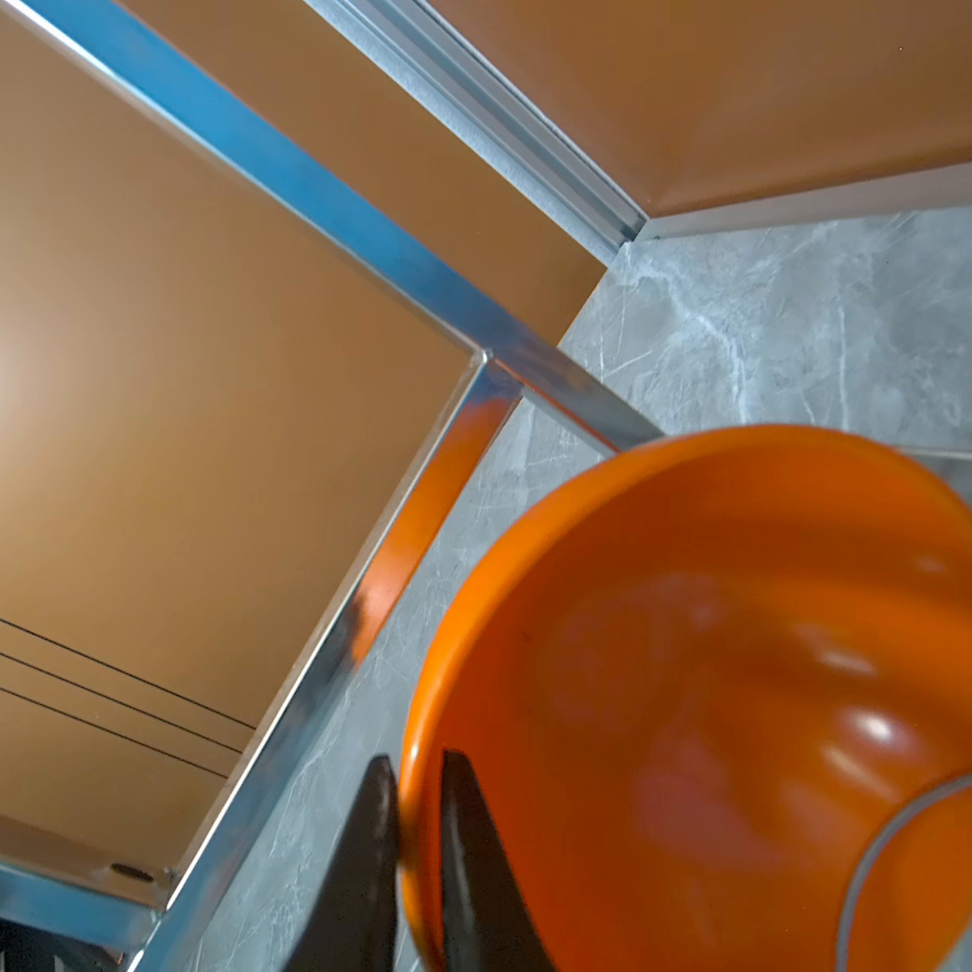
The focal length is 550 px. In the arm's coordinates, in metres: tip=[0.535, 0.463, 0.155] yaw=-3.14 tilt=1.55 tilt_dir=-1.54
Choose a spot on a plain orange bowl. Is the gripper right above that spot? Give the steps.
Plain orange bowl: pixel (720, 697)
Spot straight below the gripper: (564, 856)
Gap right in the picture ≈ 0.035 m
Gap up in the picture ≈ 0.021 m
Picture right, in the arm's axes = (cos(yaw), sin(yaw)) = (cos(-3.14), sin(-3.14)) = (-1.000, -0.002)
Picture up, in the arm's axes = (-sin(yaw), cos(yaw)) = (0.002, -1.000)
Move = gap right · picture right + gap up · picture up = 0.035 · (-1.000, -0.002) + 0.021 · (0.002, -1.000) = (-0.035, -0.021) m
New position = tip + move = (0.535, 0.463) + (-0.035, -0.021) = (0.500, 0.442) m
Distance to move = √((-0.035)² + (-0.021)²) = 0.041 m
Lined up (within 0.02 m)? 0.041 ≥ 0.02, so no
